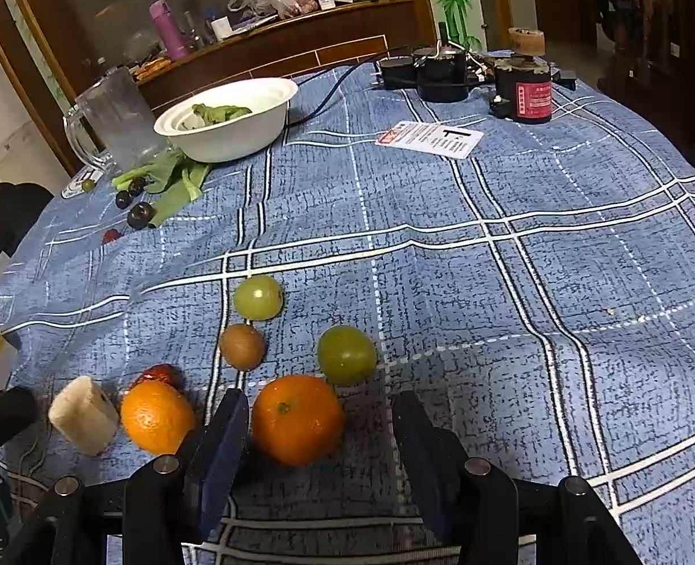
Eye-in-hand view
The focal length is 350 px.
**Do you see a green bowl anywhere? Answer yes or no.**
no

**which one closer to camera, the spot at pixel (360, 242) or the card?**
spot at pixel (360, 242)

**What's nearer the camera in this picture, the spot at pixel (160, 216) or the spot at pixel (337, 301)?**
spot at pixel (337, 301)

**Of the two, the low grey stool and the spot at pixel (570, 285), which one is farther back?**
low grey stool not visible

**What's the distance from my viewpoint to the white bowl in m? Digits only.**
0.286

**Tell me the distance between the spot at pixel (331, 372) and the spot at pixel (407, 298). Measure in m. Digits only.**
0.055

